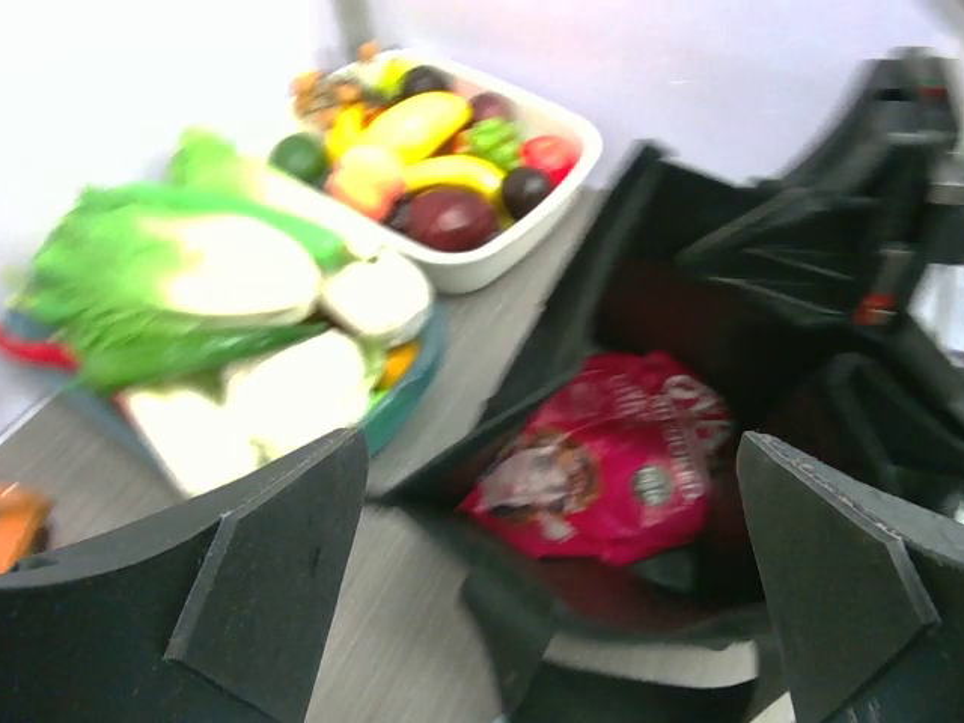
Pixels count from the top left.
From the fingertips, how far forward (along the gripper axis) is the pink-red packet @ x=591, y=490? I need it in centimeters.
Looks like 17.4 centimeters.

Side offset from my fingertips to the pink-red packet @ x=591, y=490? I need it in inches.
Around 1.1 inches right.

